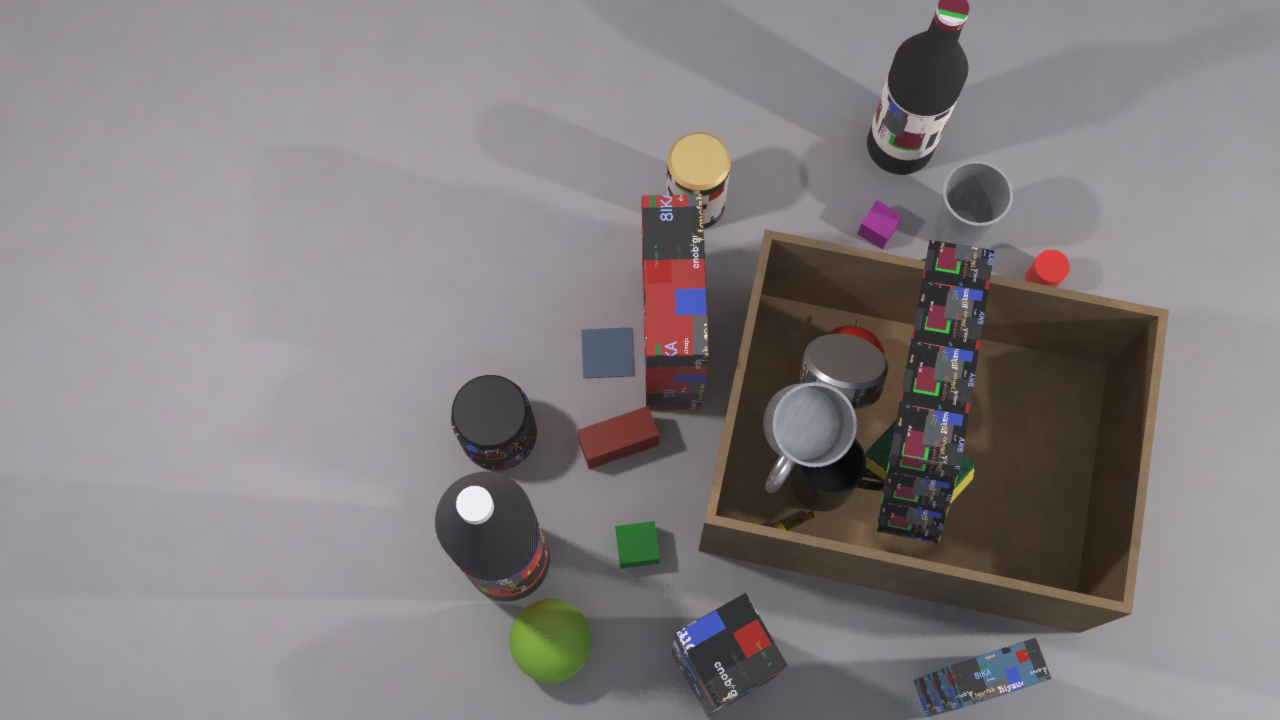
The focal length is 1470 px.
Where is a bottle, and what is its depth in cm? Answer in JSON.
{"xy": [920, 93], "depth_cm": 147.0}
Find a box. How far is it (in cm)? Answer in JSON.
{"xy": [727, 654], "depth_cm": 130.6}
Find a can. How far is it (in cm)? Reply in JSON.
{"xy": [700, 172], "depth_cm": 152.2}
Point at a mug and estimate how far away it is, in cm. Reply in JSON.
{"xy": [807, 428], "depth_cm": 144.0}
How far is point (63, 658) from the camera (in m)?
1.506
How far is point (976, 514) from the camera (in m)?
1.540
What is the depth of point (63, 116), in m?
1.678
